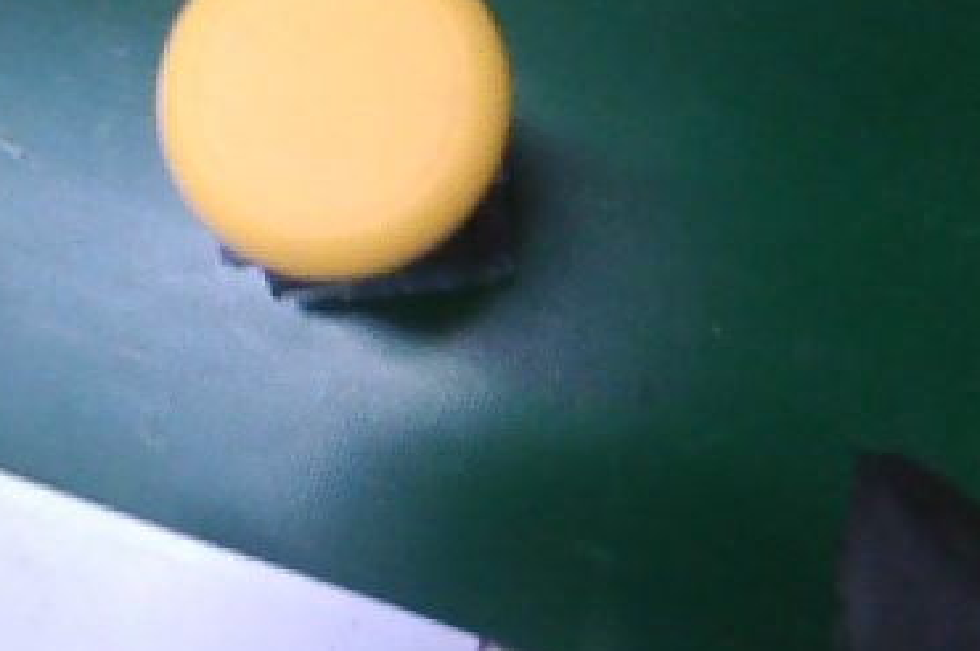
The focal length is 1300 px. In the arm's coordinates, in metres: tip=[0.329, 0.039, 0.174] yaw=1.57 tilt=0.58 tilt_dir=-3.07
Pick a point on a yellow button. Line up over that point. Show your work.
Yellow button: at (332, 72)
Where the gripper would land: (444, 542)
Gap right in the picture ≈ -0.008 m
Gap up in the picture ≈ 0.051 m
Picture right, in the arm's axes = (cos(yaw), sin(yaw)) = (cos(1.57), sin(1.57)) = (0.001, 1.000)
Picture up, in the arm's axes = (-sin(yaw), cos(yaw)) = (-1.000, 0.001)
Move = gap right × picture right + gap up × picture up = -0.008 × (0.001, 1.000) + 0.051 × (-1.000, 0.001) = (-0.051, -0.008) m
Target = tip + move = (0.329, 0.039) + (-0.051, -0.008) = (0.278, 0.031) m
Distance to move = √((-0.051)² + (-0.008)²) = 0.052 m
Lined up to begin with (within 0.02 m)? 0.052 ≥ 0.02, so no
